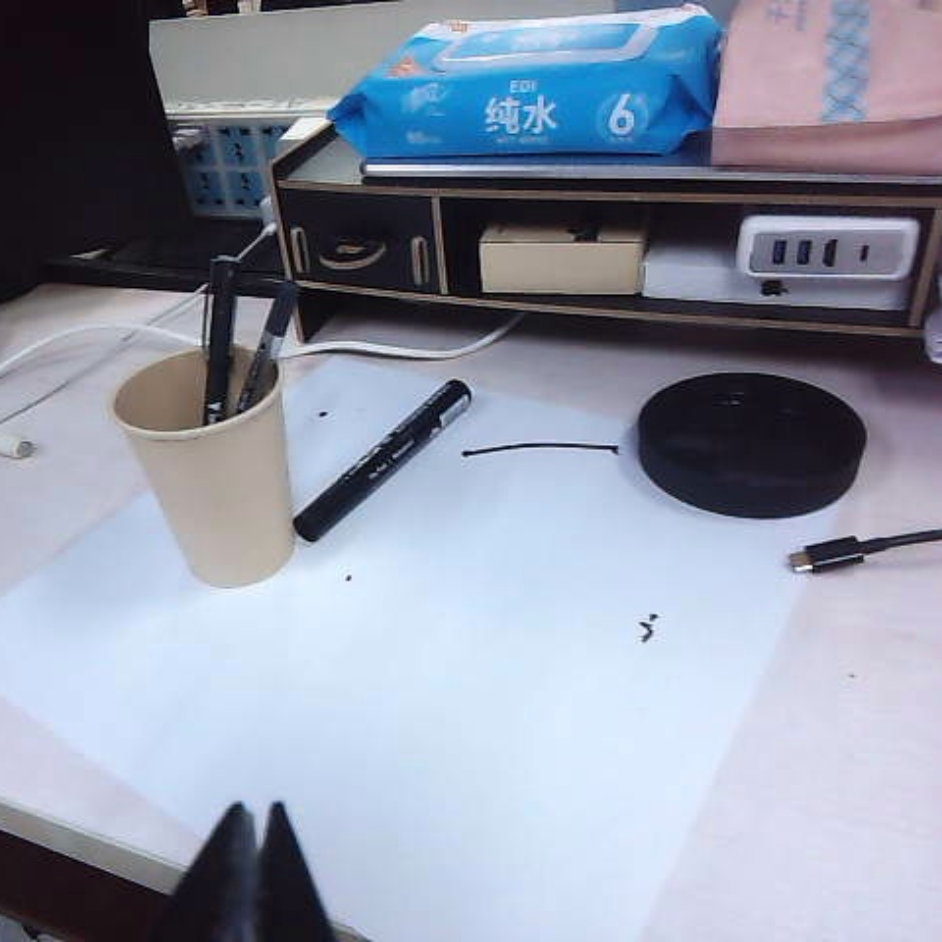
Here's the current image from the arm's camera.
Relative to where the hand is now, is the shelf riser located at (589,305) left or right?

Right.

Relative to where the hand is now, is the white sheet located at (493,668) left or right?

Right.

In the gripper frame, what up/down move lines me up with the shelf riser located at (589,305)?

10.2 cm down.

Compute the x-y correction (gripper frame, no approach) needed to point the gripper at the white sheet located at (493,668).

6.3 cm right; 16.9 cm down.

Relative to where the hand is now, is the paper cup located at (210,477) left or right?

Left.

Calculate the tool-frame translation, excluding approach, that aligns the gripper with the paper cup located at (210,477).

5.3 cm left; 11.4 cm down.

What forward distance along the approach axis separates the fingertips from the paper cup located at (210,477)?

Around 24.9 cm.

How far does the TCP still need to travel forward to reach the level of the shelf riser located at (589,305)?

Around 41.6 cm.

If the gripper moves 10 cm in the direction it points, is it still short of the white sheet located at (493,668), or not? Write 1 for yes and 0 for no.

1

